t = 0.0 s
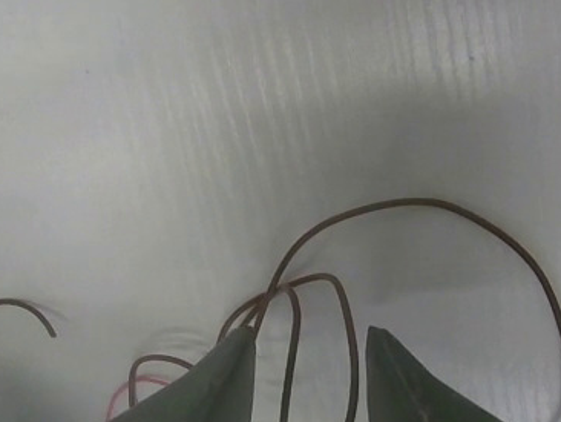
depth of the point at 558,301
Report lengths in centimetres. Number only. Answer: 14.2
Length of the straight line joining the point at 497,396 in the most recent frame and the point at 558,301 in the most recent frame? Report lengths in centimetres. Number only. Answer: 3.2
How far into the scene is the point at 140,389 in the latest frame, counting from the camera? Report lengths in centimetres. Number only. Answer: 20.4
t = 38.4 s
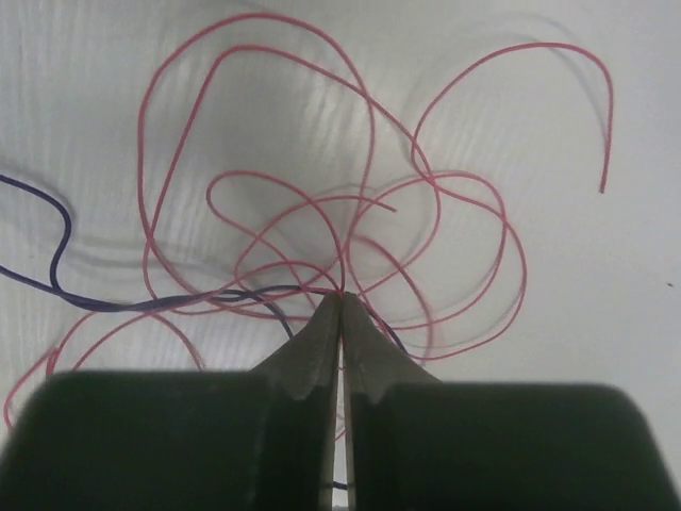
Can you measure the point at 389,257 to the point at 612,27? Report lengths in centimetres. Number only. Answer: 13.0
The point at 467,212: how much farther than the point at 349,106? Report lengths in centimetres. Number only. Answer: 2.9
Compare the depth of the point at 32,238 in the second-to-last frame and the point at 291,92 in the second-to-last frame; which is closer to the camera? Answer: point at 291,92 in the second-to-last frame
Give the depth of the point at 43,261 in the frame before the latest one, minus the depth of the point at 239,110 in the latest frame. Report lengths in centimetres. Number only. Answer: 6.2
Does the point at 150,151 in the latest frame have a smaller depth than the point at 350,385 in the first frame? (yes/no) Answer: yes
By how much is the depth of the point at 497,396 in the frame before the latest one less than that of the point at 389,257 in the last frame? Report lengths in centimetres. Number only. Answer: 2.7
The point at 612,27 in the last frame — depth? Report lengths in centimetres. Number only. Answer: 16.8
